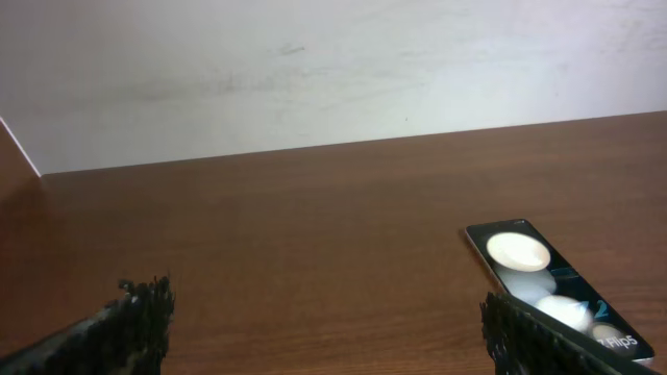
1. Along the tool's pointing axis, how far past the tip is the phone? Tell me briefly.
The gripper's remaining advance to be level with the phone is 17.4 centimetres.
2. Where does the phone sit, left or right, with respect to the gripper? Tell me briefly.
To grasp the phone, the jaws have to slide right.
